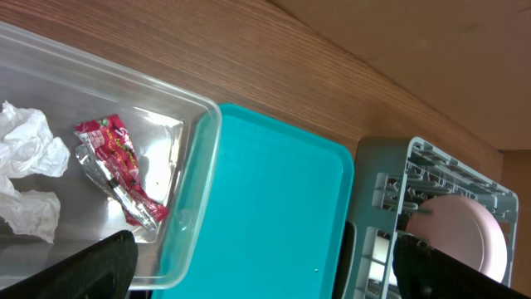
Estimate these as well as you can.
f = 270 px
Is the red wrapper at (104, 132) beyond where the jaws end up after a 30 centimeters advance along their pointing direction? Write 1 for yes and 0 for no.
0
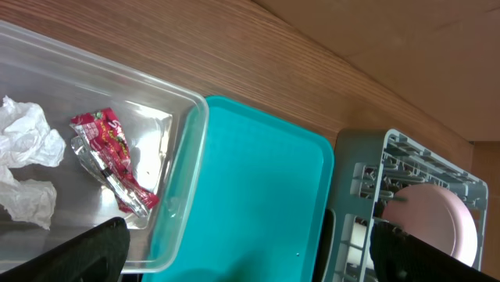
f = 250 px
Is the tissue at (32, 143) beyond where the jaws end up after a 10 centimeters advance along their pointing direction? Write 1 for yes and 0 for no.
1
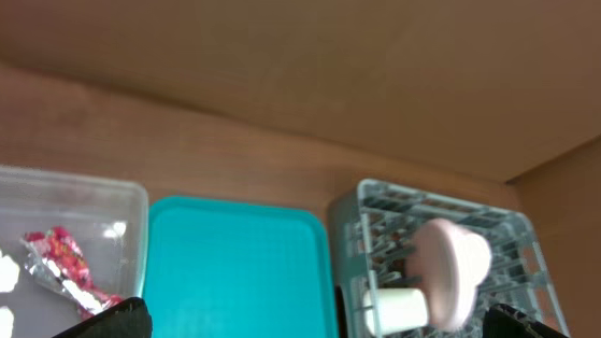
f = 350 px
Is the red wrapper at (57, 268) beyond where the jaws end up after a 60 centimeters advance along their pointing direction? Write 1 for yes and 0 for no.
0
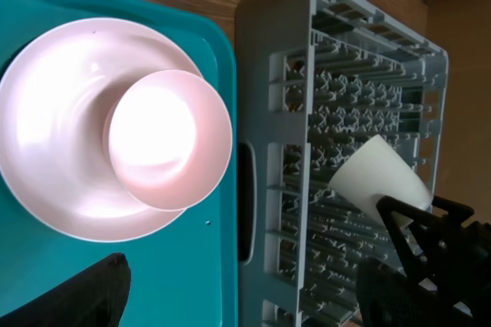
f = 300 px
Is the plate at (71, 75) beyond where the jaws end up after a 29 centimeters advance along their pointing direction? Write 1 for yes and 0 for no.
0
